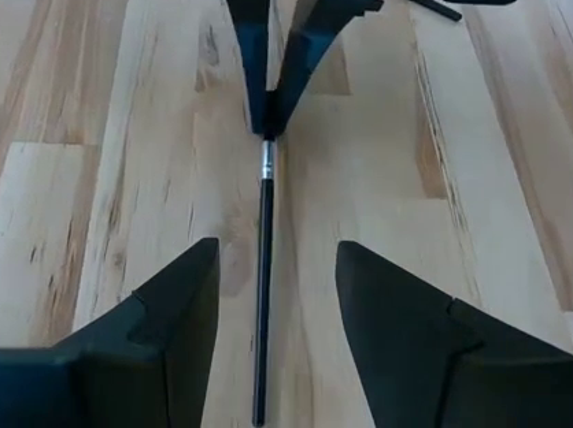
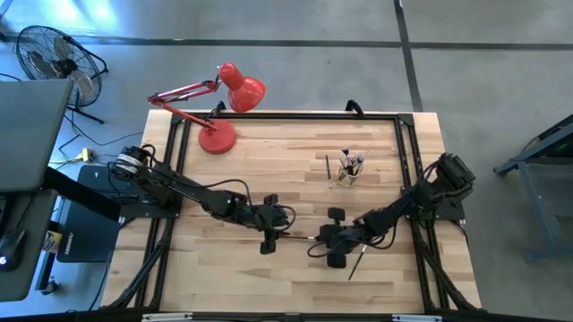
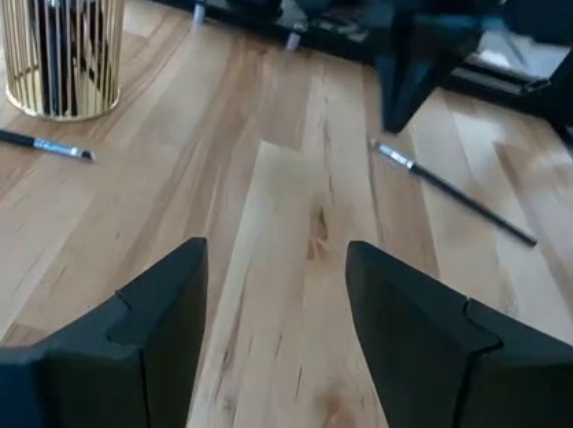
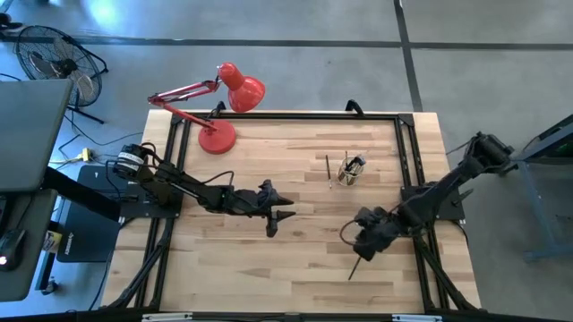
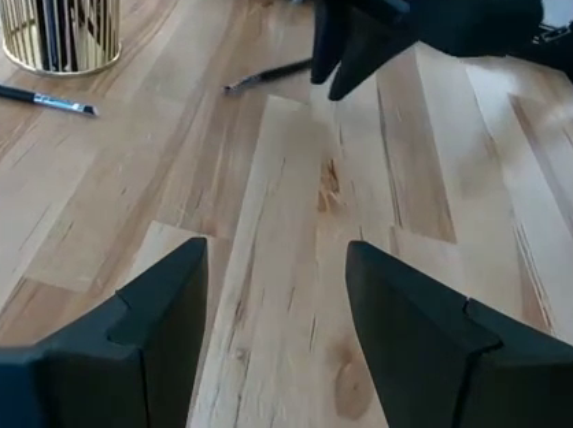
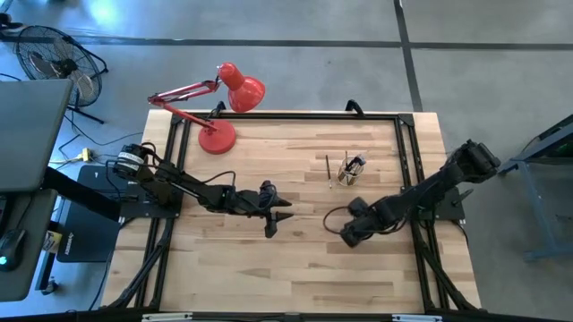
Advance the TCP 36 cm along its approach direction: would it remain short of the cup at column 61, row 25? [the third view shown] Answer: No.
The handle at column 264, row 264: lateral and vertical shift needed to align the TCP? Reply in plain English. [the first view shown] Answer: Depth aside, aligning with the handle at column 264, row 264 needs a move of 0.2 cm left and 4.7 cm down.
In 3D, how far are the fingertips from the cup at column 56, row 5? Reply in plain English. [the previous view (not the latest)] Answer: Measured at the fingertips, my distance to the cup at column 56, row 5 is 24.5 cm.
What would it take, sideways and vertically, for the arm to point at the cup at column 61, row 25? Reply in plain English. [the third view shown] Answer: Lining the jaws up with the cup at column 61, row 25 requires a translation of 12.6 cm left and 5.5 cm up.
